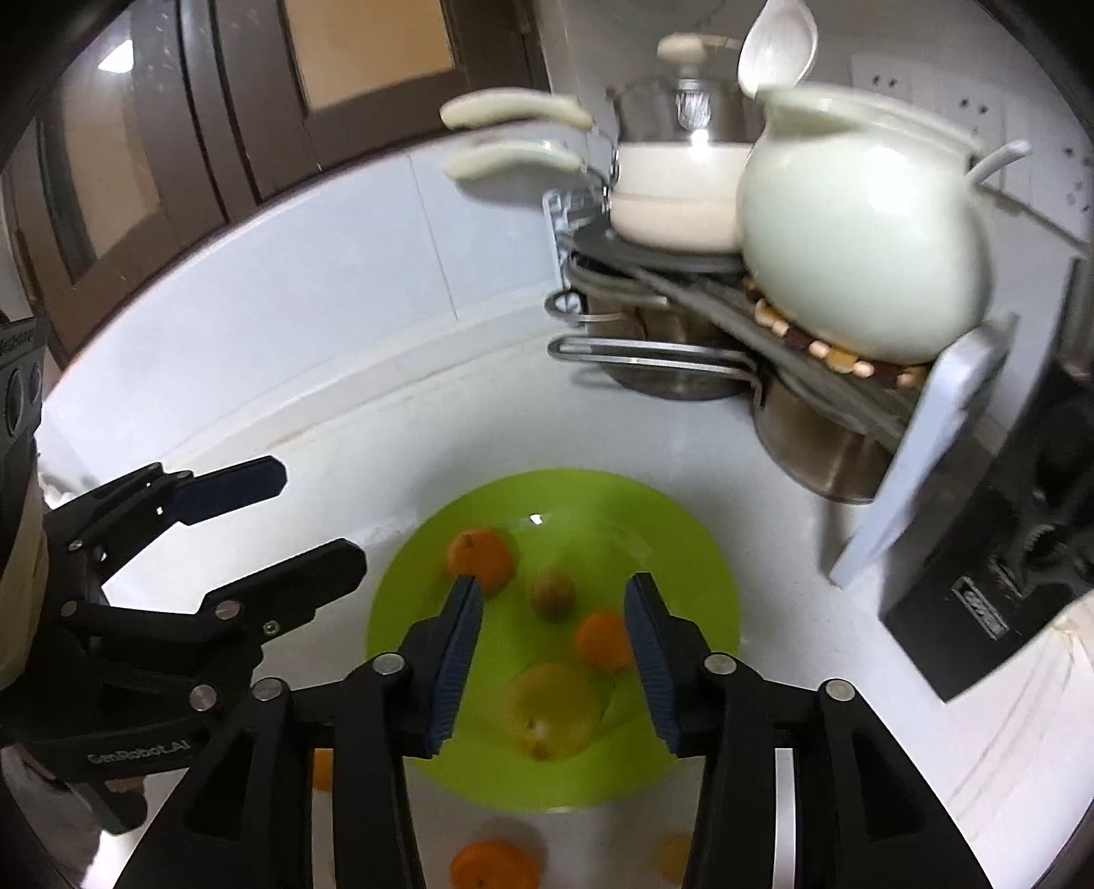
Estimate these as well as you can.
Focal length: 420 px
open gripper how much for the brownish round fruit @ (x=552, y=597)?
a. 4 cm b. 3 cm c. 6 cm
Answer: b.
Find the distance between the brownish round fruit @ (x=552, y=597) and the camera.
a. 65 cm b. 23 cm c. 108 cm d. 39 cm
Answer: b.
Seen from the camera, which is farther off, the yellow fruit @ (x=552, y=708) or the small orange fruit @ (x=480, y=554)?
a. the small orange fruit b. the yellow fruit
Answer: a.
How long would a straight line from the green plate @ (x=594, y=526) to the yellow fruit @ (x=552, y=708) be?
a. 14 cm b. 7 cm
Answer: a.
